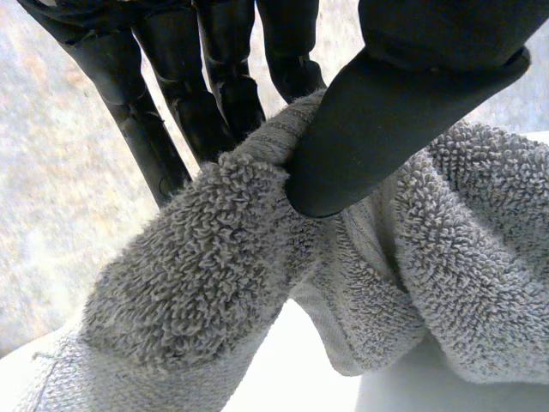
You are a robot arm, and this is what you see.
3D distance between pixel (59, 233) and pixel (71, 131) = 18.1 cm
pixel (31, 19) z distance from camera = 55.0 cm
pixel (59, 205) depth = 59.1 cm
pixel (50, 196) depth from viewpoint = 58.4 cm
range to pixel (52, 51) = 56.3 cm
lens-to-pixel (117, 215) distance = 62.3 cm
